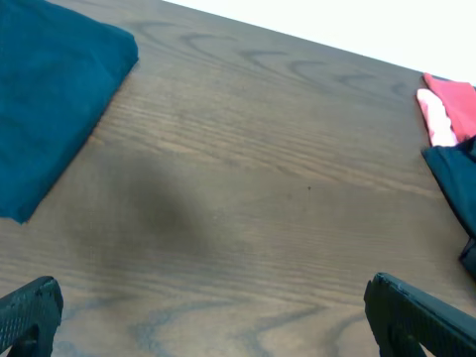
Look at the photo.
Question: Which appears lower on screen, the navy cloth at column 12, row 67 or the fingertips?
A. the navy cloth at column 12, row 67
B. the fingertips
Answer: B

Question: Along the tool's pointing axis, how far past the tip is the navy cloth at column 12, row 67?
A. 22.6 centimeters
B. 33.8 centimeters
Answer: B

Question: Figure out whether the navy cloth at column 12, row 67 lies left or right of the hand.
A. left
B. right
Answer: A

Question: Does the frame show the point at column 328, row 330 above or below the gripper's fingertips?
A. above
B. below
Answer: B

